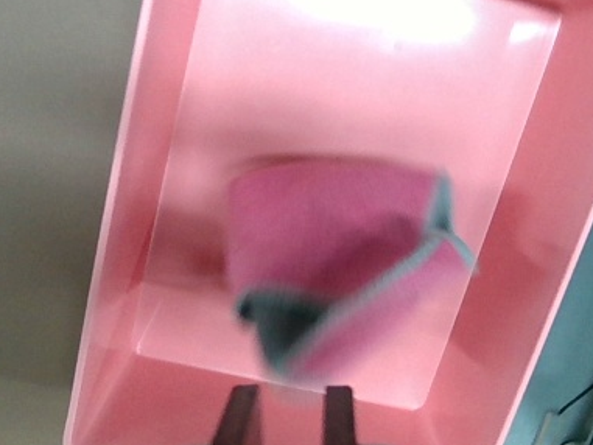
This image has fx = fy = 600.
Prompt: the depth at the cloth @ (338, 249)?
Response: approx. 344 mm

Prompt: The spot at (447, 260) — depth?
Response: approx. 351 mm

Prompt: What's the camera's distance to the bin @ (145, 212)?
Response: approx. 367 mm

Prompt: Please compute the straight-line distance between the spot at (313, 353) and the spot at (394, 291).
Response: approx. 58 mm

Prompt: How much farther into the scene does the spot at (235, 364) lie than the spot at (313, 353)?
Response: approx. 89 mm

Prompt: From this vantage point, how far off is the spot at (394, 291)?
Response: approx. 335 mm

